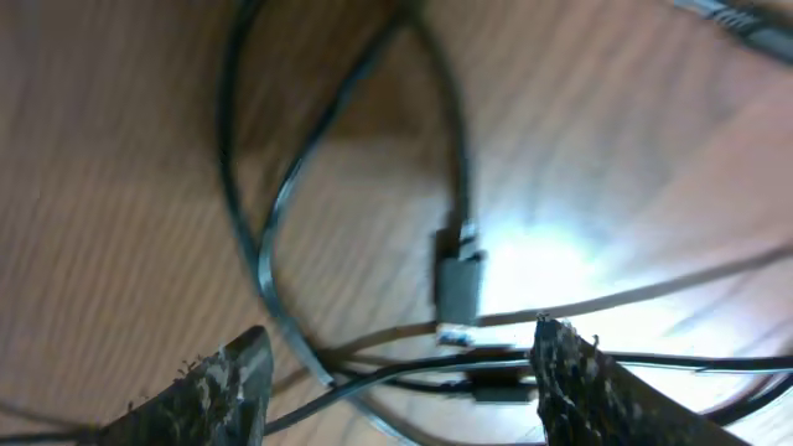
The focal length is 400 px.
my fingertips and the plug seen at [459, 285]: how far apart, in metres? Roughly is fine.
0.05

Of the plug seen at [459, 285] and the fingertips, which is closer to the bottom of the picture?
the fingertips

